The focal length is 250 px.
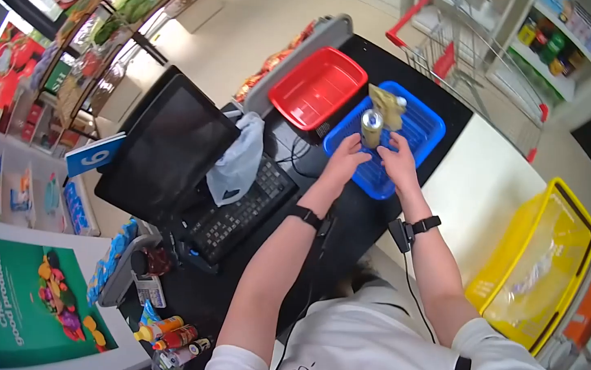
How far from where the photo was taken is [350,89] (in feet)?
2.479

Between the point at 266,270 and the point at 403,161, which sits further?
the point at 403,161

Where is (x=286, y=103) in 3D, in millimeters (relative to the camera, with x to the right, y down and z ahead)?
(-35, -280, 841)

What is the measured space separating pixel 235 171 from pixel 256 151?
0.313 feet

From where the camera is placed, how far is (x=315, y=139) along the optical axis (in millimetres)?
857

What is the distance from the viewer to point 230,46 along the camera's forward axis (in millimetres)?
1767

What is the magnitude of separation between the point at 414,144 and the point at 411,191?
29.9 centimetres

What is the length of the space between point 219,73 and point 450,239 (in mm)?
1969

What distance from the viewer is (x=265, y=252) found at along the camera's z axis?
41.1 centimetres

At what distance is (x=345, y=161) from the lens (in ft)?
1.595

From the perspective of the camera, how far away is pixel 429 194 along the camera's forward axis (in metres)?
0.627

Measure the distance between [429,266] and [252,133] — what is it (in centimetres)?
60.5

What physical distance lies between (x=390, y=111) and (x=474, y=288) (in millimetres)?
544

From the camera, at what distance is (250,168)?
75.7 centimetres

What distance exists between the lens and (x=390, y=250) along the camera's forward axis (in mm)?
654

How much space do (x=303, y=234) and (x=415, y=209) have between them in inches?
8.94

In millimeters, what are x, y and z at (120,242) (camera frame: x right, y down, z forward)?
(-603, 206, 691)

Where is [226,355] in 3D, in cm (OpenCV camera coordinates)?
(-9.6, 22.7, 27.1)

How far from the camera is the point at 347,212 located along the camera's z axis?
74.6cm
